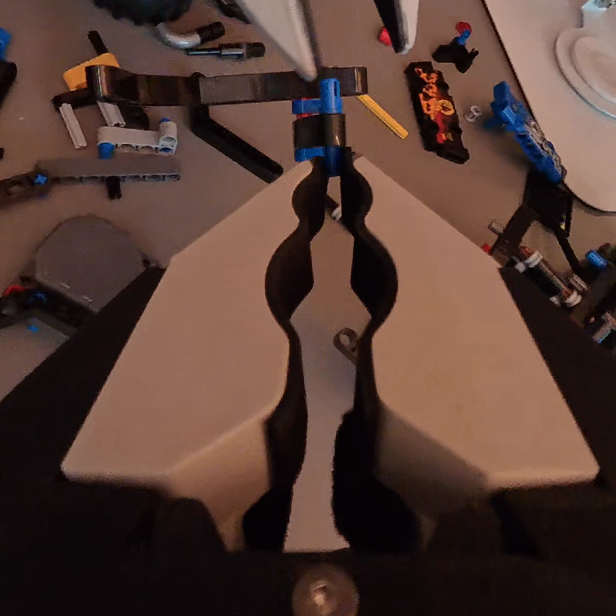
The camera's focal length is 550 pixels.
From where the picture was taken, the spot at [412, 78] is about 11.9 in away.
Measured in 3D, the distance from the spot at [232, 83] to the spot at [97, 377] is 4.2 in.
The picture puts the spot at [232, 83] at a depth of 6.1 in.
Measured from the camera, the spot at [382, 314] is 3.9 in away.
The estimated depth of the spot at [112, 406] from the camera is 3.0 in.
